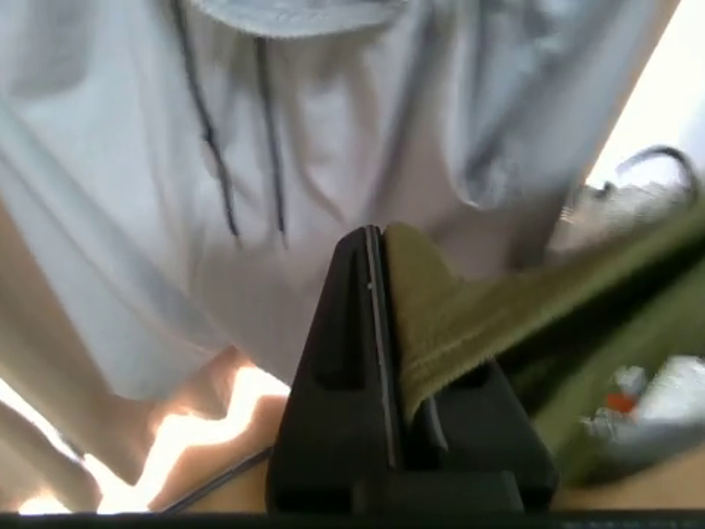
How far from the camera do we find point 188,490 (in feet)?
3.045

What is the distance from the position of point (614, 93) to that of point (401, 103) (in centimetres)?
11.8

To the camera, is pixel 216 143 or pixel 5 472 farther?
pixel 5 472

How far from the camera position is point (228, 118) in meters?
0.332

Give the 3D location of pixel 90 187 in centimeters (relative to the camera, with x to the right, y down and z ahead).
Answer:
(-21.3, -6.3, 38.5)

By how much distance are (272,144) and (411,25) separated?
0.133 m

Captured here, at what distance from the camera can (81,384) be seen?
69.2 centimetres

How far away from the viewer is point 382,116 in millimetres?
307

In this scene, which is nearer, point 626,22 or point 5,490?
point 626,22

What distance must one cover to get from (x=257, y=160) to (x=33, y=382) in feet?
1.702

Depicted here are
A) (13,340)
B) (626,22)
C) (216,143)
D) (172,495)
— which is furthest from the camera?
(172,495)

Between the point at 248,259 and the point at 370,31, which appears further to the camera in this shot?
the point at 248,259

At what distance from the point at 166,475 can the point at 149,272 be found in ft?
2.111

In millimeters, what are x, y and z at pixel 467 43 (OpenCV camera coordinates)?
(59, -114, 247)

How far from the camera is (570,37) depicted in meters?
0.256

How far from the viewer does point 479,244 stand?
352 mm

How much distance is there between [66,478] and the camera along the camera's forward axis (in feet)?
2.630

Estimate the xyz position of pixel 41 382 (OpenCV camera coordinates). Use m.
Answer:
(-0.426, 0.162, 0.648)

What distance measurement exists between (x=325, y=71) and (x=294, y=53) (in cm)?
2.1

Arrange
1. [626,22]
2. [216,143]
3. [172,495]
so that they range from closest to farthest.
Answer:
1. [626,22]
2. [216,143]
3. [172,495]

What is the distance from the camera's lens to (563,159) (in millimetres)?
299

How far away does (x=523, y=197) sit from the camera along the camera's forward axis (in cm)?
32.1

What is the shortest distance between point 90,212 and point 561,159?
380 millimetres
